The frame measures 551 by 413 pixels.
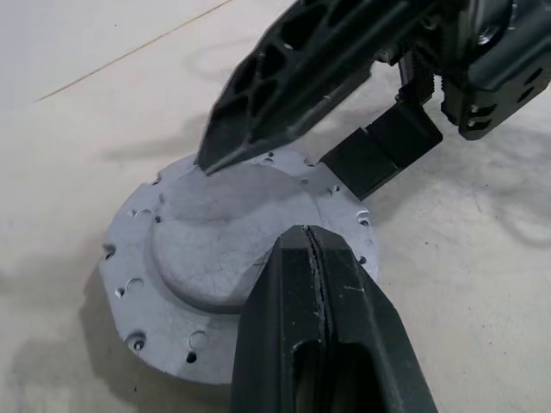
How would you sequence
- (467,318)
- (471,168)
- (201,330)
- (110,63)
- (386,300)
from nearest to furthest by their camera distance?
(386,300), (201,330), (467,318), (471,168), (110,63)

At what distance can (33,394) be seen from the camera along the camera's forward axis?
105 millimetres

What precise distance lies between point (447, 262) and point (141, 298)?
112mm

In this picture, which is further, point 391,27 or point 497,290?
point 497,290

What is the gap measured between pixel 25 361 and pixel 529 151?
0.778ft

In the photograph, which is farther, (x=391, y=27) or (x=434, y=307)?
(x=434, y=307)

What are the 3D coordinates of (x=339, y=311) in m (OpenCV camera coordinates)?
(0.012, 0.019, 0.061)

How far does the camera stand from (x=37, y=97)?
208mm

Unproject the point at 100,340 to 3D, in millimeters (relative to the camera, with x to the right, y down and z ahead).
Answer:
(-61, 46, 116)

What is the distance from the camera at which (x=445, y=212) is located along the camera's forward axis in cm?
14.7

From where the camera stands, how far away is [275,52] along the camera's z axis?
81mm

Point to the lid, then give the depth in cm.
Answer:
(199,249), 10.1 cm

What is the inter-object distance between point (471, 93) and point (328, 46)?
45 mm

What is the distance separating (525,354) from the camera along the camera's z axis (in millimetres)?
109

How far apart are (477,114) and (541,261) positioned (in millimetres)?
74

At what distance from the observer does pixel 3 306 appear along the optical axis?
12.3cm

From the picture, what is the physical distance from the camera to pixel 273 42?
0.08 meters

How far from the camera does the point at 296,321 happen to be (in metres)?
0.06
